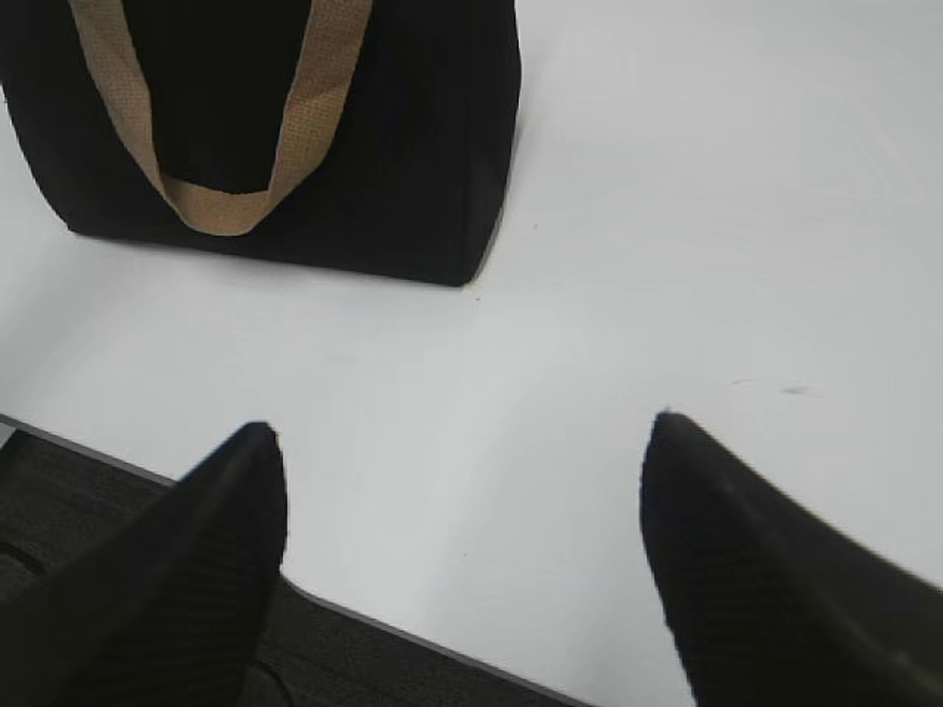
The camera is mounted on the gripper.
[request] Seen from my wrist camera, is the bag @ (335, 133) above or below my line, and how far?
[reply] up: 1.3 centimeters
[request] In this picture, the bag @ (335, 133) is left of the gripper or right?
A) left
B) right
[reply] A
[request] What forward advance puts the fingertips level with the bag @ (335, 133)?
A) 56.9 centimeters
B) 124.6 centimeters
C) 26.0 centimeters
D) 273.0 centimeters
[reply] C
